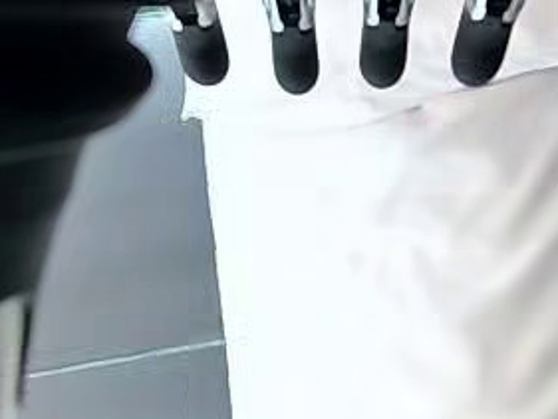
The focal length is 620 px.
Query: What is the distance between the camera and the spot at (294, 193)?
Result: About 47.0 cm.
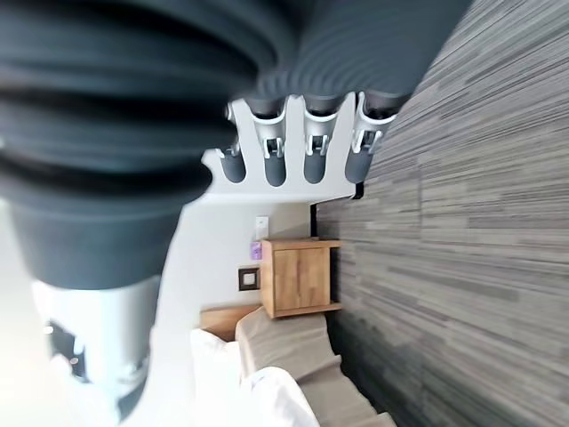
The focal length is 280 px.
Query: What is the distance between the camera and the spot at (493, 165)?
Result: About 68.2 cm.
